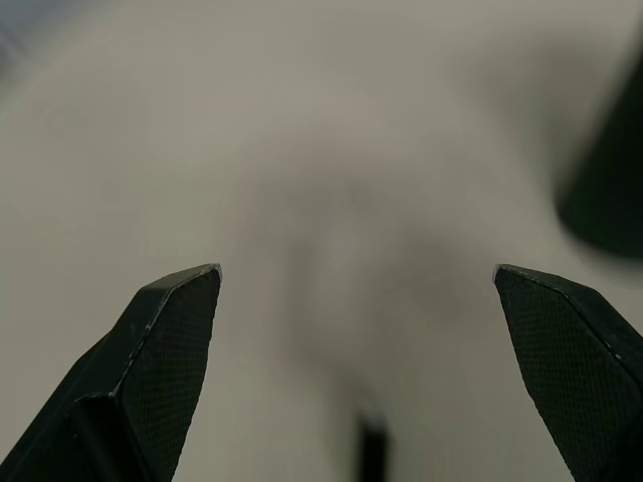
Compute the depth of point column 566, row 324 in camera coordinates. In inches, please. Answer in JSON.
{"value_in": 2.9}
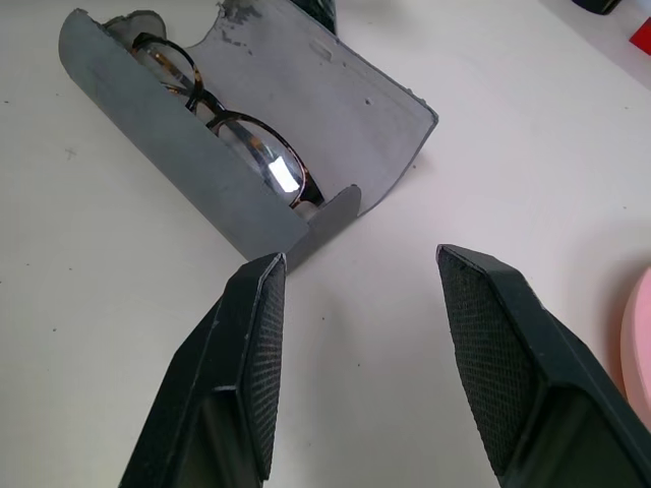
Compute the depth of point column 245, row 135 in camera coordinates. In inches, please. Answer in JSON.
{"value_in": 7.6}
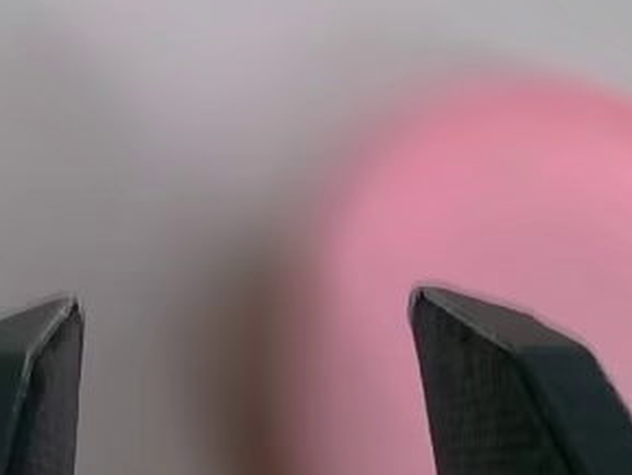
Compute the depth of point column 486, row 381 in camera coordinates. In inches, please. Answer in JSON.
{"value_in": 3.3}
